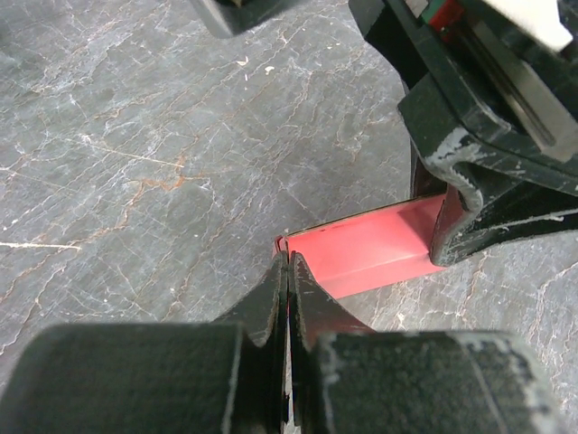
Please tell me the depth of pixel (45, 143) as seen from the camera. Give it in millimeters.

~263 millimeters

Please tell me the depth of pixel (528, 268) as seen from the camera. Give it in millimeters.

~257 millimeters

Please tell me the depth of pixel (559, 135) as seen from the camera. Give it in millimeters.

~61 millimeters

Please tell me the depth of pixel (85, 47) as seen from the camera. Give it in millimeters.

~306 millimeters

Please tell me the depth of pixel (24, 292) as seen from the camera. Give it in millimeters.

~219 millimeters

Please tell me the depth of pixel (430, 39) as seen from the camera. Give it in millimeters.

~76 millimeters

